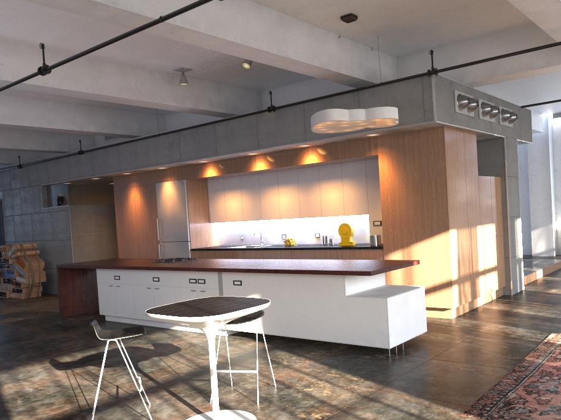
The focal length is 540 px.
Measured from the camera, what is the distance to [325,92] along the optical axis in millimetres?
9464

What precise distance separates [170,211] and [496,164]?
21.0 feet

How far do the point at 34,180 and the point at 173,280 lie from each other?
7823mm

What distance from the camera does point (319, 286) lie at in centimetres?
632

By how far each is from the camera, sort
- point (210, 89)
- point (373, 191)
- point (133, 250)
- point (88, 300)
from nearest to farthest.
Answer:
1. point (373, 191)
2. point (210, 89)
3. point (88, 300)
4. point (133, 250)

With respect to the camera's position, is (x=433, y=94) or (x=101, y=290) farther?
(x=101, y=290)

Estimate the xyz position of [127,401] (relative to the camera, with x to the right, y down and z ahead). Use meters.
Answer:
(-1.39, 1.75, 5.00)

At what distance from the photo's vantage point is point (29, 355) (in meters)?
7.17

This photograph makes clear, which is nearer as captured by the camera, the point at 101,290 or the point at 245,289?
the point at 245,289

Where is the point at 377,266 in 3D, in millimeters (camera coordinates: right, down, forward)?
(1121, 647, 6186)

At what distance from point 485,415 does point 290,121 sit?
18.6 ft

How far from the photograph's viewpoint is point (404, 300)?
6.02 m

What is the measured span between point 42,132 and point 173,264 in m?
6.75

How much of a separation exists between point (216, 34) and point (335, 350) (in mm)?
3698

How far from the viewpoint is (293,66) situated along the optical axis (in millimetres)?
6913

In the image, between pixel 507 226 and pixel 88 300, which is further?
pixel 88 300

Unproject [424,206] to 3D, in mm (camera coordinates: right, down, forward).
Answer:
(2060, -58, 7673)

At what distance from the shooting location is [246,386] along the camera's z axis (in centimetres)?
517

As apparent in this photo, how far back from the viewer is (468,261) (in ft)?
25.9

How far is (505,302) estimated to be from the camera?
8453 mm

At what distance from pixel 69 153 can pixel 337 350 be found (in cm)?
921

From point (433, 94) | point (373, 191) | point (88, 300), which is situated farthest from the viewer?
point (88, 300)

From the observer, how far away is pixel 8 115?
984 cm
